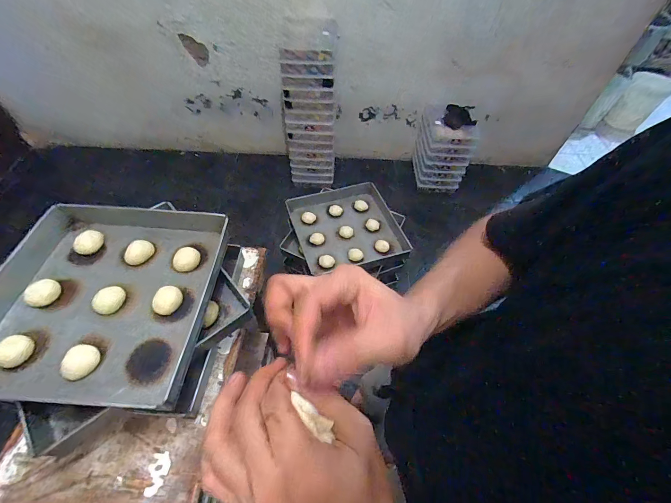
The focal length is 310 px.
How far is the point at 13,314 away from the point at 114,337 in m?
0.225

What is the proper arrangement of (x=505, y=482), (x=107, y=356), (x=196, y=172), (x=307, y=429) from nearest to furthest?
(x=307, y=429) < (x=505, y=482) < (x=107, y=356) < (x=196, y=172)

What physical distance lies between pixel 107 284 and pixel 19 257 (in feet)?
0.838

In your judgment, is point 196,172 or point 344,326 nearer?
point 344,326

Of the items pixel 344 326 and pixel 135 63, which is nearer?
pixel 344 326

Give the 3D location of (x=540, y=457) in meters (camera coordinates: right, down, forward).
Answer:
(0.199, 0.201, 0.303)

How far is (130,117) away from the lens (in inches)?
87.06

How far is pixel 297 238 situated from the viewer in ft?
4.260

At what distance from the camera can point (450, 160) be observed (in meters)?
1.796

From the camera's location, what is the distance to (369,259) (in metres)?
1.207

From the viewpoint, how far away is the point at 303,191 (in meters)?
2.150

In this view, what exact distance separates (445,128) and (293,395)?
1806 mm

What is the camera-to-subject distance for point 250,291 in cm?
82.8

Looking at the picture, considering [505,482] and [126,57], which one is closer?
[505,482]

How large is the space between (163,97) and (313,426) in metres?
2.527

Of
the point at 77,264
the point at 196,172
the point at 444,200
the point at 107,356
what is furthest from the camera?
the point at 196,172

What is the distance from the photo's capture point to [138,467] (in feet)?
1.960

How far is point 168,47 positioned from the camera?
1.830 m

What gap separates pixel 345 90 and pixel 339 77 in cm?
11.6

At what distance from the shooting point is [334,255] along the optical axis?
4.051ft

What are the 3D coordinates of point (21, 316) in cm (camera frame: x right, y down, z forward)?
(-64.3, 13.4, 63.9)

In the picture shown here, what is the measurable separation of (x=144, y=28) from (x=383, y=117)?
143.5cm

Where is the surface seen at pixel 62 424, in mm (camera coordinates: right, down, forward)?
(-500, 318, 571)
